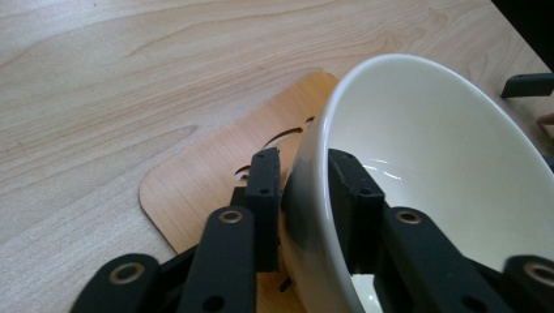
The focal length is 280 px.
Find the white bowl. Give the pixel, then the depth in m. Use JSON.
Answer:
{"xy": [418, 162], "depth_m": 0.174}

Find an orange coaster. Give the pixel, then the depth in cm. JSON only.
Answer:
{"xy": [208, 183], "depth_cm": 12.4}

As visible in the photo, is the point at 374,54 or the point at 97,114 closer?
the point at 97,114

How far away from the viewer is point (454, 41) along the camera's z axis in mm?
301

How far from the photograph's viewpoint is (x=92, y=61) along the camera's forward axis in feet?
0.416

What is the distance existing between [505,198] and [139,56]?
0.211m

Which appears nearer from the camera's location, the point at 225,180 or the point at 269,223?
the point at 269,223

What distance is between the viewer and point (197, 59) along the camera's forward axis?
0.151 m

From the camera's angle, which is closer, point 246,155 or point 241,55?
point 246,155

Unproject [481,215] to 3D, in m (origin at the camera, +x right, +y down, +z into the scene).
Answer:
(0.120, 0.035, 0.165)

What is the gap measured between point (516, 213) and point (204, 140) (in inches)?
6.69

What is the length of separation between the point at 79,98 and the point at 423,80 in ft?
0.530

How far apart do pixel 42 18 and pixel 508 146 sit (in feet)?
0.792

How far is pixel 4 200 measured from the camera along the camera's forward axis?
0.095 metres

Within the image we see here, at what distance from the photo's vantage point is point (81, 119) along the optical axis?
115 mm

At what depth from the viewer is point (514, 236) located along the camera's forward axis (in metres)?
0.151

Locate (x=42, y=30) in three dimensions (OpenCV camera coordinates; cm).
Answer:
(-10.3, -5.5, 12.3)

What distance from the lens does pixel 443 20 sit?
31.0 cm

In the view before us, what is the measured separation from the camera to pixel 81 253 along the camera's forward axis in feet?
0.322
